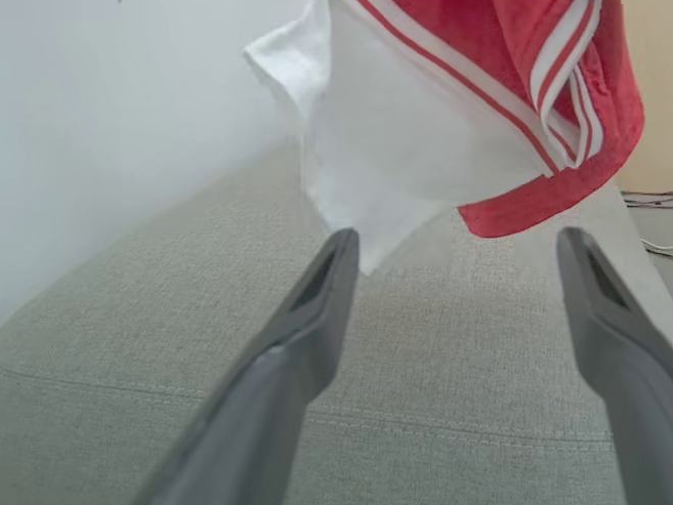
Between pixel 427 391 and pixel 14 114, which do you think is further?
pixel 14 114

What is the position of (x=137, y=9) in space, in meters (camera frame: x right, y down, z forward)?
(-0.232, -0.288, 0.643)

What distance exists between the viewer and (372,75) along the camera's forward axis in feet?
0.749

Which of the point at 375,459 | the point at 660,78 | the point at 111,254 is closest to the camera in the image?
the point at 375,459

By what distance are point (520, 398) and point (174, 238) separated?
330 millimetres

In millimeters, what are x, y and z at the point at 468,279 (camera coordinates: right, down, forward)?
(101, 21, 380)

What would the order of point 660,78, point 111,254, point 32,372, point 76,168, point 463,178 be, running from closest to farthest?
1. point 463,178
2. point 32,372
3. point 111,254
4. point 76,168
5. point 660,78

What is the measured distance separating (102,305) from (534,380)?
29.8 centimetres

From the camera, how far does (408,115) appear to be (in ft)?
0.768

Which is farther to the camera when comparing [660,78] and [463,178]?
[660,78]

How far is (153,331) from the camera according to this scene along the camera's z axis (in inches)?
14.37

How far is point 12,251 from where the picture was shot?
53.7 cm

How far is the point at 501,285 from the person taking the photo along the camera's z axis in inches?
14.61

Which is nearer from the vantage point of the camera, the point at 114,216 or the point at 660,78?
the point at 114,216

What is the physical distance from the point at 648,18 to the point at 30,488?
1382 millimetres

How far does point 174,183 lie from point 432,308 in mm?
507

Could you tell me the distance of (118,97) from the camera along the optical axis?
63.5cm

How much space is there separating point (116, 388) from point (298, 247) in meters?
0.161

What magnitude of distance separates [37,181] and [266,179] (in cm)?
21.8

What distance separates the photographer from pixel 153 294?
394 millimetres

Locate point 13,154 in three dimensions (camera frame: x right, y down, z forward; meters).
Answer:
(-0.291, -0.091, 0.523)

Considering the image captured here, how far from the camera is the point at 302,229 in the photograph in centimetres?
46.5

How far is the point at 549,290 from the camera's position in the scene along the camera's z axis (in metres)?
0.359
